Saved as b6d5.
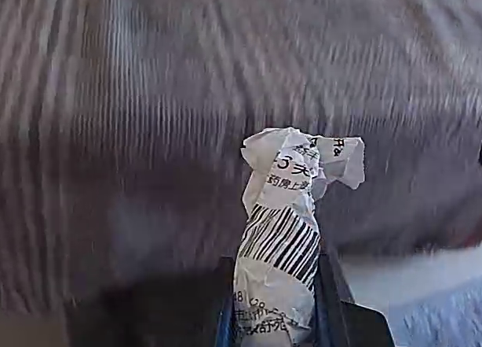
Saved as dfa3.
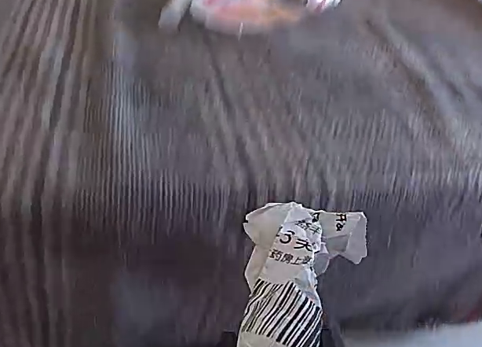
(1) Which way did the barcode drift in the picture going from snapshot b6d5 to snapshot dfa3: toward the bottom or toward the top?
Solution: Toward the bottom.
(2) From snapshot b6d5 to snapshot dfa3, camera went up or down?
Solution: Up.
